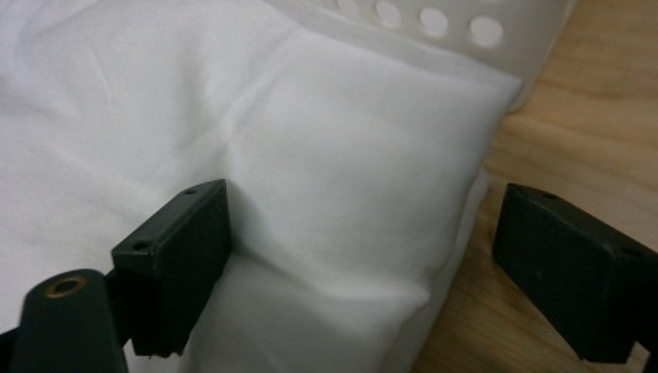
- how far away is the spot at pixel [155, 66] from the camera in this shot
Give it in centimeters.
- 13.9 centimeters.
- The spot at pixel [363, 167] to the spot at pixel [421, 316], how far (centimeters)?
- 4.2 centimeters.
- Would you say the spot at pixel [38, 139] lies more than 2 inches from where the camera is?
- Yes.
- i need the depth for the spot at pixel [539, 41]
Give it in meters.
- 0.089 meters.
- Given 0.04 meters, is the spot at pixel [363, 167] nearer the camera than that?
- No.
